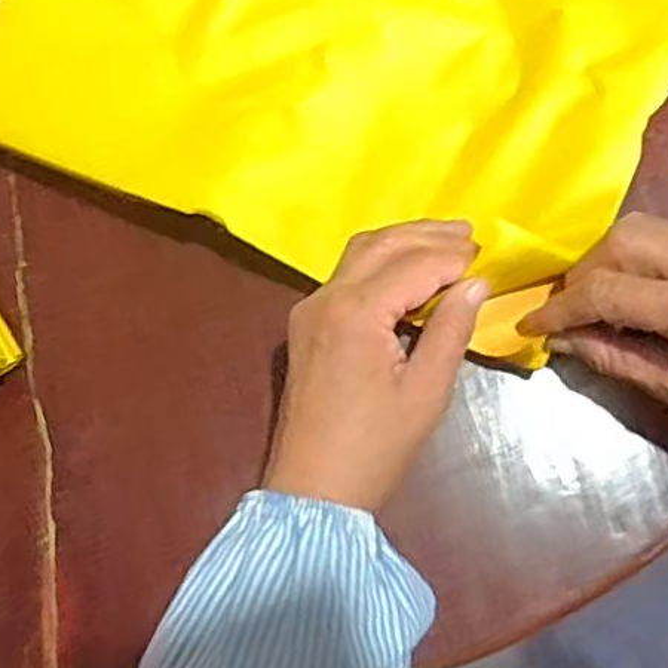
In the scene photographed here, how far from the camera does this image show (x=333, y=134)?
1.413 feet

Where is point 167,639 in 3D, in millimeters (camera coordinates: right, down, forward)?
(-60, 110, 327)

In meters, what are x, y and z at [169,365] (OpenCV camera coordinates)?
(-0.080, 0.015, 0.427)

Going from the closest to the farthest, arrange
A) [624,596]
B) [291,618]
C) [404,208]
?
[291,618] < [404,208] < [624,596]

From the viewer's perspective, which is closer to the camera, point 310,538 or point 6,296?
point 310,538

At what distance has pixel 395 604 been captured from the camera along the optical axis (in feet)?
1.16

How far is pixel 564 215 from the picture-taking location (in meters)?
0.41

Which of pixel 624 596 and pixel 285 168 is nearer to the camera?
pixel 285 168

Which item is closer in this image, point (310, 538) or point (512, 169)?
point (310, 538)

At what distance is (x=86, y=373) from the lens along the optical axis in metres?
0.43

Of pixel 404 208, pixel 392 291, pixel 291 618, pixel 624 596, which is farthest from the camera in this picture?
pixel 624 596

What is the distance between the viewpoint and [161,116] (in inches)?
17.21

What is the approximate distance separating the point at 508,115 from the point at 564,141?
1.25 inches

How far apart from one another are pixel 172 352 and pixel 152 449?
47 mm

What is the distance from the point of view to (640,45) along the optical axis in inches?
16.35

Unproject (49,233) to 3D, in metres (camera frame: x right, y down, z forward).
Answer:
(-0.151, -0.054, 0.462)

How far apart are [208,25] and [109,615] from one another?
295mm

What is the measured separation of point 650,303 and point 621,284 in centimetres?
1.6

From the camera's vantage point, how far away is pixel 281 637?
32.7 centimetres

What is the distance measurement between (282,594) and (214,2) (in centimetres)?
30.2

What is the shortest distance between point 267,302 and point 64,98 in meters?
0.15

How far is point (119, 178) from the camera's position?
42.9 centimetres

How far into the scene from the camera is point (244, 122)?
0.43 metres
